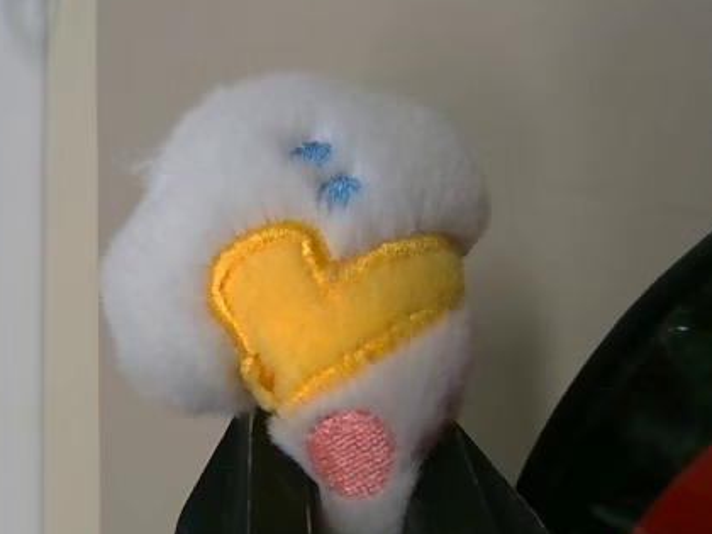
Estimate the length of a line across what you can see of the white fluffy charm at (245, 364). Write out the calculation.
True span ~ 4.0 cm
Edge pixels: (106, 315), (437, 433)
Span in the image = sqrt((437 - 106)**2 + (433 - 315)**2) = 351 px
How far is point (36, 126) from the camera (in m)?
0.63
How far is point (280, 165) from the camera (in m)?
0.07
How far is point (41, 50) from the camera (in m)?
0.64
